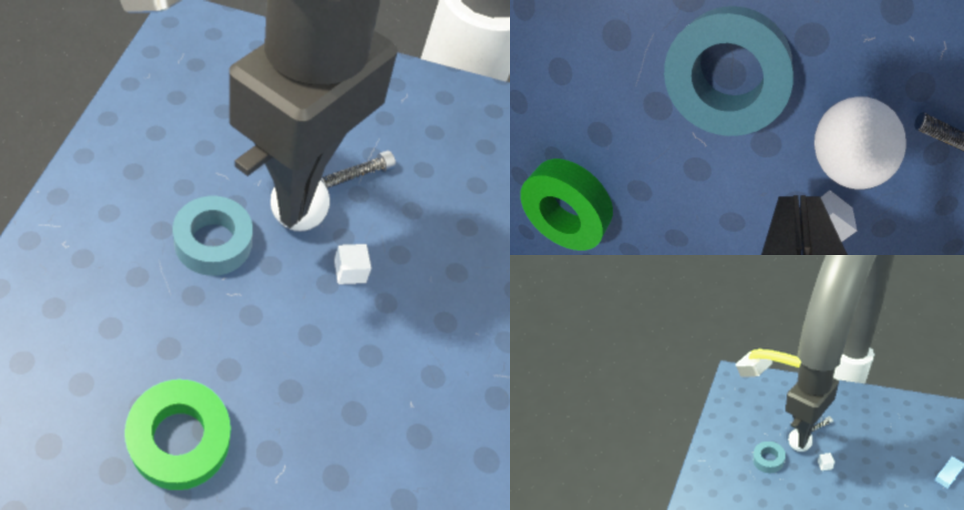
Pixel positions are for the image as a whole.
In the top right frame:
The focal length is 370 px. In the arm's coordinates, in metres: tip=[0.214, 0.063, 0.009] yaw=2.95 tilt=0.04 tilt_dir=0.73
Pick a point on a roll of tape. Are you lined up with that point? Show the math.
Roll of tape: at (717, 103)
Spot straight below the gripper: (796, 148)
Gap right in the image ~ -0.038 m
Gap up in the image ~ 0.032 m
Image right, in the arm's axes = (cos(yaw), sin(yaw)) = (cos(2.95), sin(2.95)) = (-0.982, 0.190)
Image up, in the arm's axes = (-sin(yaw), cos(yaw)) = (-0.190, -0.982)
Move = gap right * image right + gap up * image up = -0.038 * (-0.982, 0.190) + 0.032 * (-0.190, -0.982) = (0.031, -0.039) m
New position = tip + move = (0.214, 0.063) + (0.031, -0.039) = (0.245, 0.024) m
Distance to move = sqrt(0.031**2 + (-0.039)**2) = 0.050 m
Lined up (within 0.02 m)? 0.050 >= 0.02, so no
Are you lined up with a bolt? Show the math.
Bolt: at (963, 141)
Spot straight below the gripper: (796, 148)
Gap right in the image ~ 0.089 m
Gap up in the image ~ 0.014 m
Image right, in the arm's axes = (cos(yaw), sin(yaw)) = (cos(2.95), sin(2.95)) = (-0.982, 0.190)
Image up, in the arm's axes = (-sin(yaw), cos(yaw)) = (-0.190, -0.982)
Move = gap right * image right + gap up * image up = 0.089 * (-0.982, 0.190) + 0.014 * (-0.190, -0.982) = (-0.090, 0.003) m
New position = tip + move = (0.214, 0.063) + (-0.090, 0.003) = (0.124, 0.066) m
Distance to move = sqrt((-0.090)**2 + 0.003**2) = 0.090 m
Lined up (within 0.02 m)? 0.090 >= 0.02, so no
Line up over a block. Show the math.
Block: at (840, 215)
Spot straight below the gripper: (796, 148)
Gap right in the image ~ 0.025 m
Gap up in the image ~ -0.031 m
Image right, in the arm's axes = (cos(yaw), sin(yaw)) = (cos(2.95), sin(2.95)) = (-0.982, 0.190)
Image up, in the arm's axes = (-sin(yaw), cos(yaw)) = (-0.190, -0.982)
Move = gap right * image right + gap up * image up = 0.025 * (-0.982, 0.190) + (-0.031) * (-0.190, -0.982) = (-0.019, 0.035) m
New position = tip + move = (0.214, 0.063) + (-0.019, 0.035) = (0.195, 0.098) m
Distance to move = sqrt((-0.019)**2 + 0.035**2) = 0.040 m
Lined up to begin with (within 0.02 m)? 0.040 >= 0.02, so no
